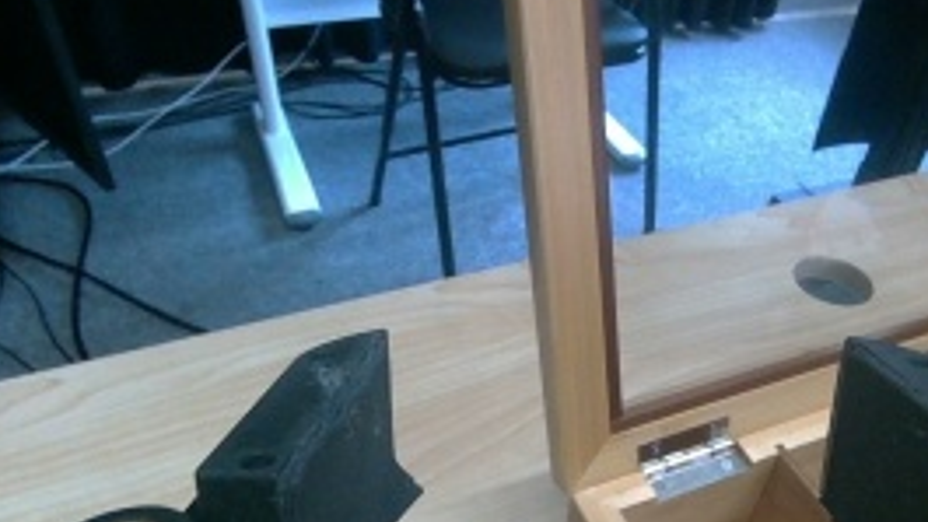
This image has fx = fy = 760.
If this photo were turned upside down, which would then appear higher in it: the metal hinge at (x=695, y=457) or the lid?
the metal hinge
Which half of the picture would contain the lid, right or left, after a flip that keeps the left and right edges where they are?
right
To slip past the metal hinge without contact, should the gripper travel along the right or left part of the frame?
left
